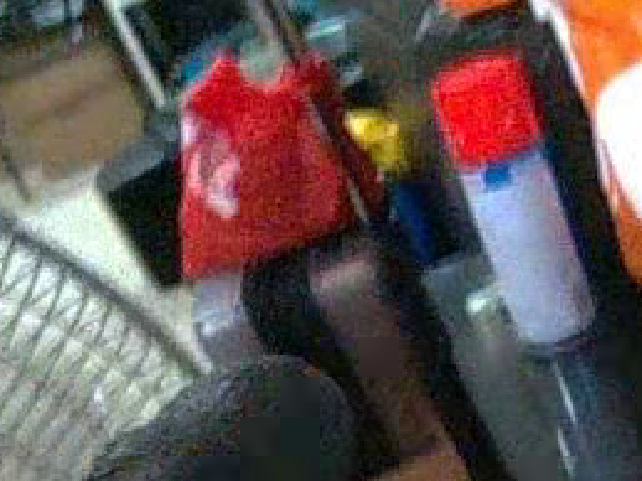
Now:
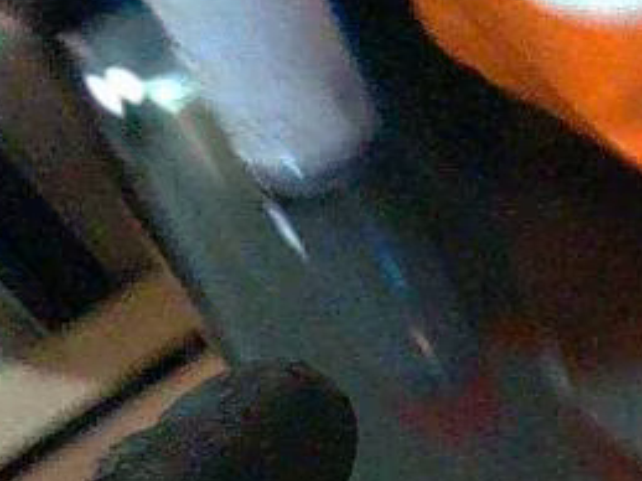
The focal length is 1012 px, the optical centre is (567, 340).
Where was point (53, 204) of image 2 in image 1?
[370, 394]
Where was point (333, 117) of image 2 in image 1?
[570, 311]
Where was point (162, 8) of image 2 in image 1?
[493, 253]
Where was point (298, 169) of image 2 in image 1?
[550, 341]
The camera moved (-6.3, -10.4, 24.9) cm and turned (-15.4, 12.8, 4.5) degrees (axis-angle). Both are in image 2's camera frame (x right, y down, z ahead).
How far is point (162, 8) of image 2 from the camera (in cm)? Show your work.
Match in image 1: (493, 253)
Lens distortion: small
Corrected for the turn = (493, 253) rotated by (15.4, -12.8, -4.5) degrees = (225, -30)
Parallax in x = 225 - 162 = 63 px
Pixels from centre = 225 - 567 = -342 px
Depth = (focal length · move right - pixels from centre · move ahead) / parallax = (1012 · (-6.3) - (-342) · 24.9) / 63 = (-6375.6 - (-8515.8)) / 63 = 2140.2 / 63 = 34.0 cm
